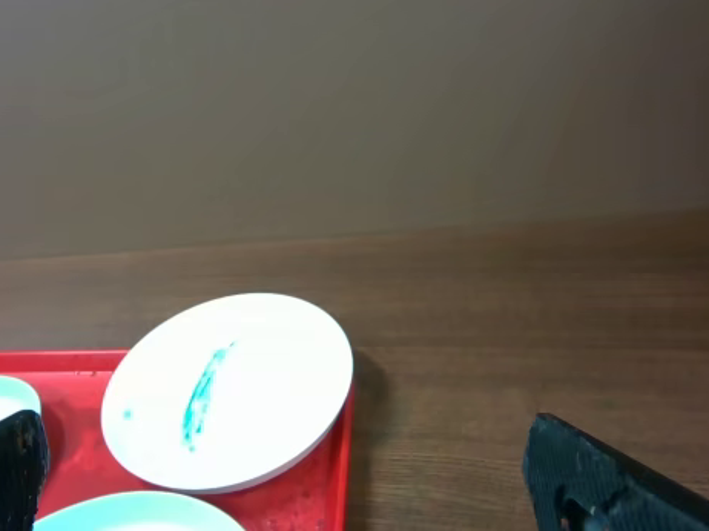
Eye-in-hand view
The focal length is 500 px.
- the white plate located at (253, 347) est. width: 17.9 centimeters.
